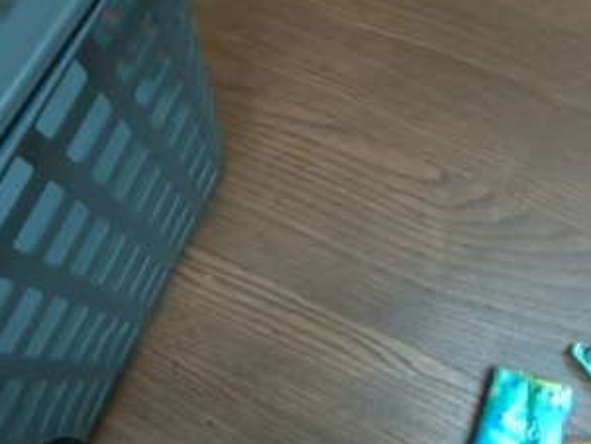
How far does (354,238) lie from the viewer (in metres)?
0.439

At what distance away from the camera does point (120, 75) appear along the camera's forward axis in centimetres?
25.1

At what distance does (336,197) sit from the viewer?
44.9cm

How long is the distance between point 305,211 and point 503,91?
171mm

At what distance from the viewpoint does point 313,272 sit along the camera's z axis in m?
0.436

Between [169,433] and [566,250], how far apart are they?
0.950 ft

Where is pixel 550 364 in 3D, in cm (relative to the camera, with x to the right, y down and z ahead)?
(16.9, 9.4, 39.8)

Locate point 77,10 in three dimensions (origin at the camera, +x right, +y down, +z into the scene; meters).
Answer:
(-0.056, -0.055, 0.181)

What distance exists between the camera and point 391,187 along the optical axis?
44.7 cm

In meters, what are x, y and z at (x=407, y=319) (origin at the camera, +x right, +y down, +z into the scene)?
(0.075, 0.065, 0.419)

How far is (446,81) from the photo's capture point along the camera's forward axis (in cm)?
46.5

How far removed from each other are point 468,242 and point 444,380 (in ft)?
0.313

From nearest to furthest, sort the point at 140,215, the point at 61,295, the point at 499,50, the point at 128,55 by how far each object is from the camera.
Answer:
1. the point at 128,55
2. the point at 61,295
3. the point at 140,215
4. the point at 499,50

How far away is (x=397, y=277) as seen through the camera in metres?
0.428

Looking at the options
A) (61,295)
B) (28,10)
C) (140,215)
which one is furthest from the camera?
(140,215)

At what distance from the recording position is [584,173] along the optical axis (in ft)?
1.418

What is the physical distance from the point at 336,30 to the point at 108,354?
281 mm

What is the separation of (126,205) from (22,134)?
121mm

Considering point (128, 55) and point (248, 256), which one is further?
point (248, 256)

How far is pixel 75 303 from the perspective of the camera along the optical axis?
294 mm

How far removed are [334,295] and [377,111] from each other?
0.455 feet

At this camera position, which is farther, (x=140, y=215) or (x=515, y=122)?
(x=515, y=122)
